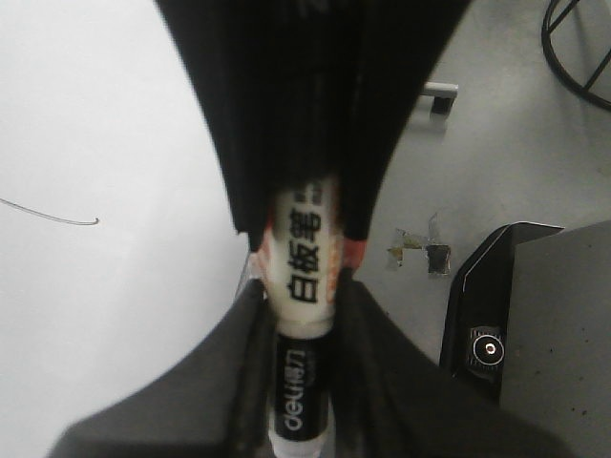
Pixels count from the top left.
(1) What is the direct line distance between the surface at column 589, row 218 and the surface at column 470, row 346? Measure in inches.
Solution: around 17.2 in
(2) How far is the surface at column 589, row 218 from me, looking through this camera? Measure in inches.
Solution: around 40.2 in
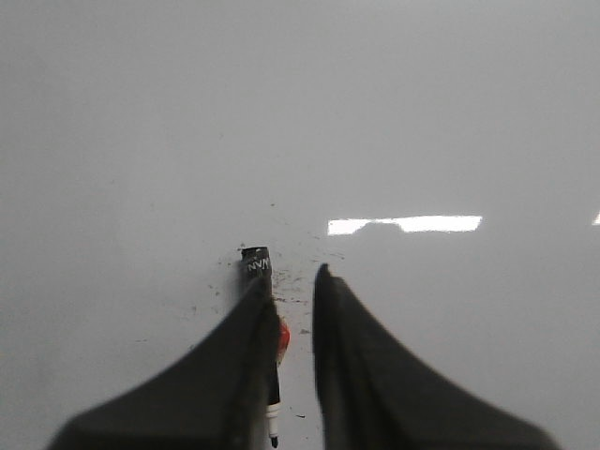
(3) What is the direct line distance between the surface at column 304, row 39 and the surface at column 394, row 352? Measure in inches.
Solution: around 13.1 in
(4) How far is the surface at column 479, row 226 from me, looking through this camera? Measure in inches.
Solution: around 14.4 in
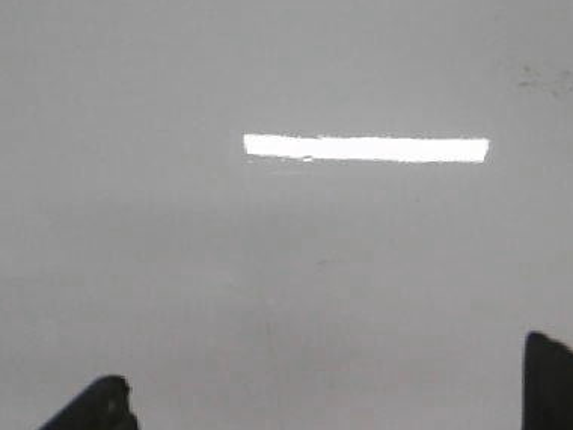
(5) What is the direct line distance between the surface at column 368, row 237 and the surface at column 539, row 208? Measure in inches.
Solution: around 3.3 in
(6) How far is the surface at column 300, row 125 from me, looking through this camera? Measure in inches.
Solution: around 13.9 in
